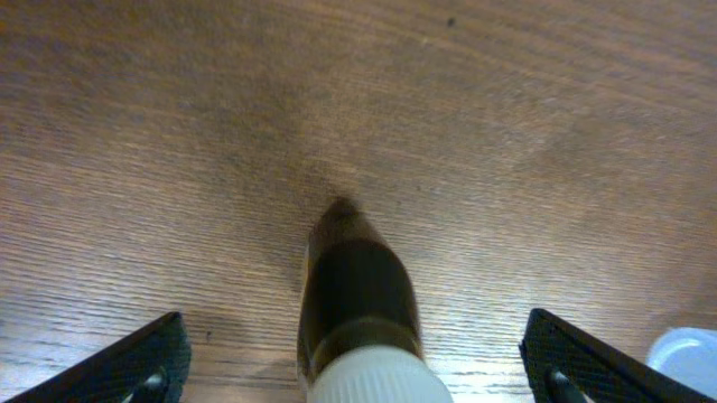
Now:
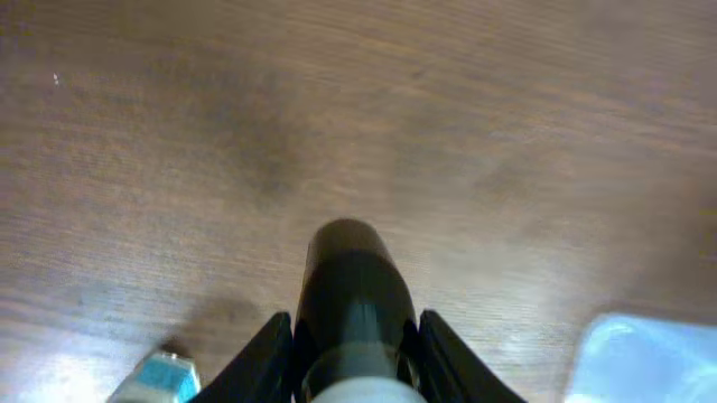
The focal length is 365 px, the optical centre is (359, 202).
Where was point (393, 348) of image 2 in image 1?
on the gripper
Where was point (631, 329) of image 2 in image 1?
[696, 341]
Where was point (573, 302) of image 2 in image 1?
[629, 311]
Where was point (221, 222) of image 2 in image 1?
[194, 212]
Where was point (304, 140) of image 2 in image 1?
[303, 105]
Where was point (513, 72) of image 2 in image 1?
[569, 23]
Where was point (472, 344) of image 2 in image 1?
[509, 363]
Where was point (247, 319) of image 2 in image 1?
[228, 336]
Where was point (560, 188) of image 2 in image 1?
[620, 171]
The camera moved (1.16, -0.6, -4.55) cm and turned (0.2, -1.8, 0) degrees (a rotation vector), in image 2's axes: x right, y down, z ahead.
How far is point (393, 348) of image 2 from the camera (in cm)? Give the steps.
In image 1: it moves with the camera, so can't triangulate
Depth ≈ 7.9 cm
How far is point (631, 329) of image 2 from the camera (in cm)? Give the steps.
In image 1: (696, 341)
Lens distortion: small
Without the rotation = (696, 341) rotated by (-0.2, 1.8, 0) degrees = (718, 347)
Disparity in x = 718 - 631 = 87 px
Pixels from centre = 718 - 359 = 359 px
Depth = (focal length * move right - pixels from centre * move ahead) / disparity = (365 * 1.16 - 359 * (-4.55)) / 87 = (423.4 - (-1633.45)) / 87 = 2056.85 / 87 = 23.6 cm
